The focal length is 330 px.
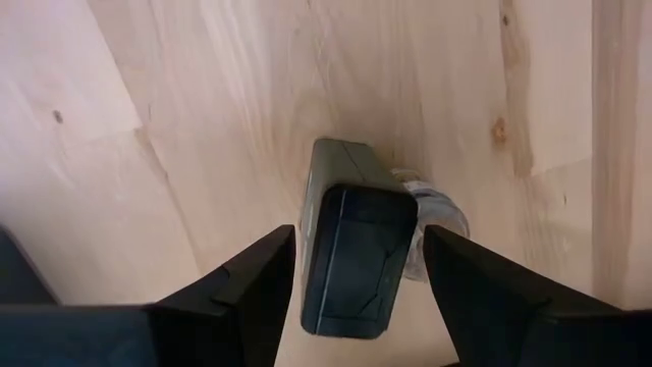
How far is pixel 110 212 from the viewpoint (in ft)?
0.572

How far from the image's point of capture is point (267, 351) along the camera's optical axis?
0.254ft

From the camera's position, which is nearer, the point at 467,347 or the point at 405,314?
the point at 467,347

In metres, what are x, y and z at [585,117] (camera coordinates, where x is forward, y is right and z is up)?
(0.181, 0.142, 0.038)

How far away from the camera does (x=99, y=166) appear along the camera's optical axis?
166 millimetres

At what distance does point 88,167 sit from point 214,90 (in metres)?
0.077

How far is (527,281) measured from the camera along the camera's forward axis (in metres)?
0.067

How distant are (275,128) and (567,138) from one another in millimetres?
162

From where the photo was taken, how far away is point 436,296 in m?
0.097

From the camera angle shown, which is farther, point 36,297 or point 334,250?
point 36,297

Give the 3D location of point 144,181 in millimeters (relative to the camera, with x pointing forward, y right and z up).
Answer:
(171, -96, 2)

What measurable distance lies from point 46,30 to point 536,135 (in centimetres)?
24.8

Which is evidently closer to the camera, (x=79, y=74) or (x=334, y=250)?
(x=334, y=250)

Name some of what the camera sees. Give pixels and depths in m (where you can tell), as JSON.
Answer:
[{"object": "small jar", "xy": [433, 220]}, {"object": "black spice box", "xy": [355, 254], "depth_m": 0.102}]

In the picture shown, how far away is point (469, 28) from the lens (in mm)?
161

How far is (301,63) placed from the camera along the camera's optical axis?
160mm

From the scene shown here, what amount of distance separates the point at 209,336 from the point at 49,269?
0.632 ft

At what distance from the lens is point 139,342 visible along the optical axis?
36mm
